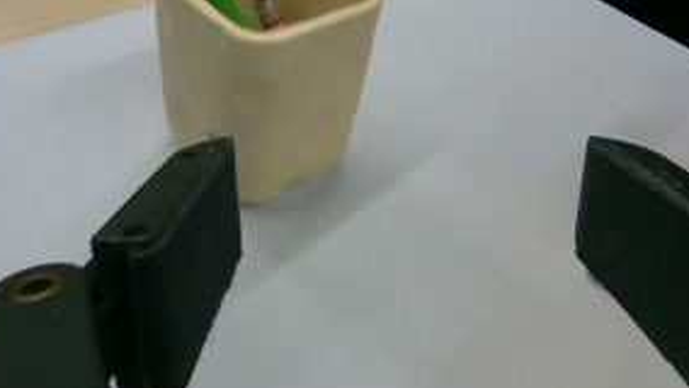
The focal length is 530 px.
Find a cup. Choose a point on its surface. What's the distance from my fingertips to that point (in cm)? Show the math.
Where the fingertips would meet: at (410, 168), depth ≈ 11.4 cm
Cup: at (265, 66), depth ≈ 20.8 cm
Ahead = object depth - fingertip depth = 20.8 - 11.4 = 9.4 cm
Right of the fingertips ≈ -4.9 cm
Down from the fingertips ≈ -3.4 cm
Distance = √(ahead² + right² + down²) = √(9.4² + (-4.9)² + (-3.4)²) = 11.1 cm
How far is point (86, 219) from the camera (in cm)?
25.8
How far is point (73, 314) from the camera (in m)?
0.059
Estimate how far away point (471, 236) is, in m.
0.295
